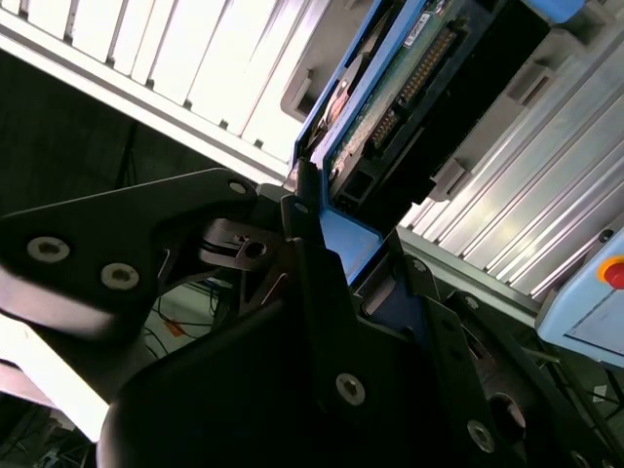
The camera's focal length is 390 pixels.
Query: From the camera's point of view, is the spot at (139, 119) or the spot at (122, 173) farther away?
Result: The spot at (122, 173)
Query: What's nearer the camera in this picture, the spot at (171, 374) or the spot at (545, 128)?
Result: The spot at (171, 374)
Query: Would you say the spot at (62, 16) sits under 20 cm away from the camera? (Y/N)
Result: N
Query: Estimate the distance from the camera to the spot at (187, 53).
Result: ~36.0 cm
Query: How far off is the spot at (537, 157) from whoever took this picture?
Result: ~40.3 cm
Query: Report the point-to-point distance between the spot at (545, 128) and the spot at (139, 119).
Result: ~41.3 cm
Query: Checking: how far is the spot at (62, 16) from the spot at (187, 53)?
Result: ~11.4 cm
